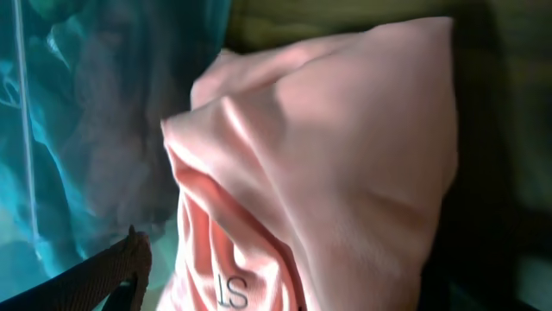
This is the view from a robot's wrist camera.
Give me the depth of pixel (504, 93).

Approx. 0.071 metres.

Give me the depth of pixel (75, 223).

Approx. 0.158 metres.

Give me the depth of pixel (354, 249).

Approx. 0.071 metres.

Give me the depth of pixel (66, 211).

Approx. 0.152 metres.

Give me the depth of pixel (235, 224).

Approx. 0.089 metres.

Give me the depth of pixel (139, 120).

Approx. 0.162 metres.

Could you tell me how far apart pixel (75, 223) and pixel (504, 93) really are?

Approx. 0.200 metres.

What's the distance between pixel (66, 211) and pixel (139, 120)?

Approx. 0.063 metres.

